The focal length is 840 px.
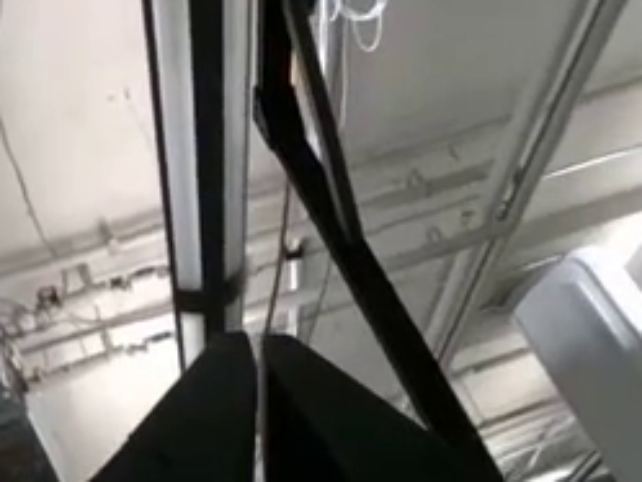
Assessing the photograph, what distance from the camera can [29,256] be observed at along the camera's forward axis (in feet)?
9.289

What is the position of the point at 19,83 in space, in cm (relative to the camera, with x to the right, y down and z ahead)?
(-85.5, -44.7, 226.1)

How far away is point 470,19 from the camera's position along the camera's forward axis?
2.935 metres

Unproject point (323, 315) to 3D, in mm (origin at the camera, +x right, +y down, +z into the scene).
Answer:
(-5, 325, 3719)

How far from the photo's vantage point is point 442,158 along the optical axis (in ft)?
11.423

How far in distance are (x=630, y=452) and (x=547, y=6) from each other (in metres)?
1.966

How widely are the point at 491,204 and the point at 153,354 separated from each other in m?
1.526

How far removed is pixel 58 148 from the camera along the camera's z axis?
98.63 inches

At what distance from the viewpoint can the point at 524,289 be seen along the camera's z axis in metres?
4.428

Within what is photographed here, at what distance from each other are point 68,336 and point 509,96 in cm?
193.2

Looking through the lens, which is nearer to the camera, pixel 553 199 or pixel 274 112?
pixel 274 112

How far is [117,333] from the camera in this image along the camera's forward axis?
3274 mm

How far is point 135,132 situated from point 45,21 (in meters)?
0.538

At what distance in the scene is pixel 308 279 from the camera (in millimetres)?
3521

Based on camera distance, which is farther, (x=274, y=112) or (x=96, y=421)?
(x=96, y=421)

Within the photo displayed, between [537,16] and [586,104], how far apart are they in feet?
2.258

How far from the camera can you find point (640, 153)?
407.9cm

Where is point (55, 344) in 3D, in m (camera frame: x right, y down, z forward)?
(-1.038, 0.404, 3.157)

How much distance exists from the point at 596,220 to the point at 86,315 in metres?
2.433

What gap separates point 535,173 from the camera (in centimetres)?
343.0
